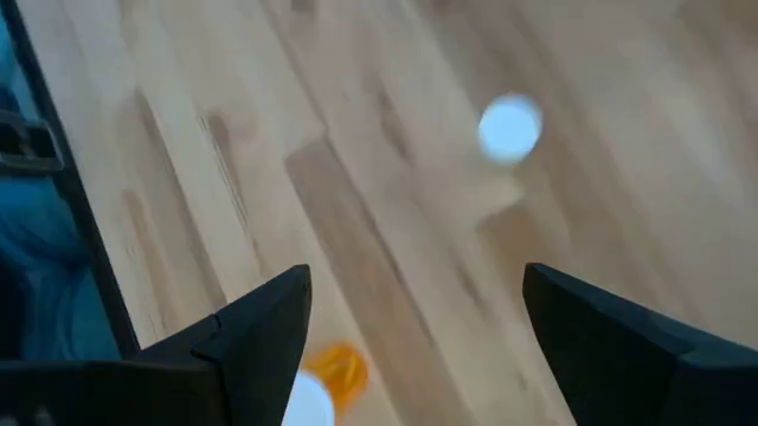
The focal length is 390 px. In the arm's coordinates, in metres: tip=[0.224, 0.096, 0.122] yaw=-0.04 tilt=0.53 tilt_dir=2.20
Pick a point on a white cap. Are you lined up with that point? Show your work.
White cap: at (512, 117)
Spot straight below the gripper: (479, 254)
Error right in the image ≈ 0.022 m
Error up in the image ≈ 0.066 m
Image right, in the arm's axes = (cos(yaw), sin(yaw)) = (cos(-0.04), sin(-0.04)) = (0.999, -0.040)
Image up, in the arm's axes = (-sin(yaw), cos(yaw)) = (0.040, 0.999)
Move = error right · image right + error up · image up = 0.022 · (0.999, -0.040) + 0.066 · (0.040, 0.999) = (0.025, 0.065) m
New position = tip + move = (0.224, 0.096) + (0.025, 0.065) = (0.249, 0.161) m
Distance to move = √(0.025² + 0.065²) = 0.070 m
Lined up (within 0.02 m)? 0.070 ≥ 0.02, so no
